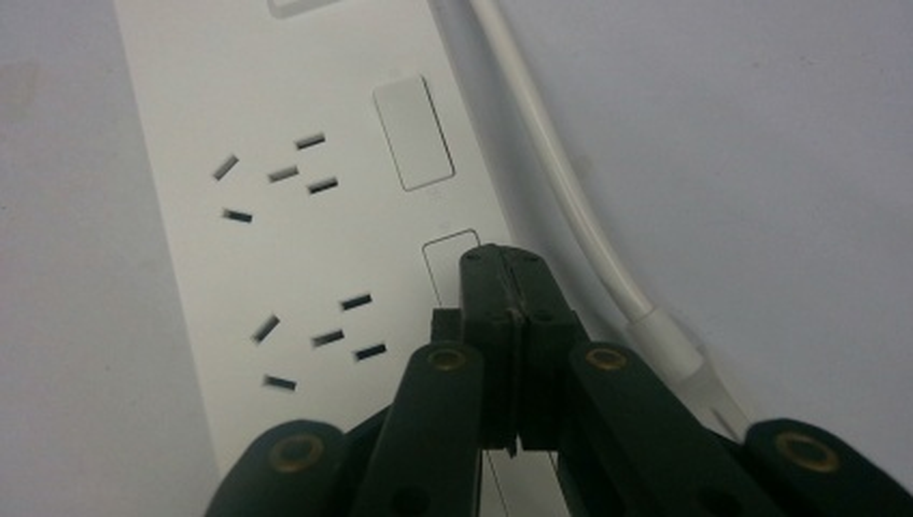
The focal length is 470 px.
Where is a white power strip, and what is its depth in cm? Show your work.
Location: (328, 199)
Edge pixels: (169, 236), (484, 166)
Apparent span = √((484 − 169)² + (236 − 166)²) = 323 px
Actual span ≈ 8.3 cm
Distance from the camera = focal length × actual span / apparent span = 470 × 8.3 / 323 = 12.1 cm
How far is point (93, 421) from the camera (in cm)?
13.6
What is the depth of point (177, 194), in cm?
12.2
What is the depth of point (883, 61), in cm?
14.3
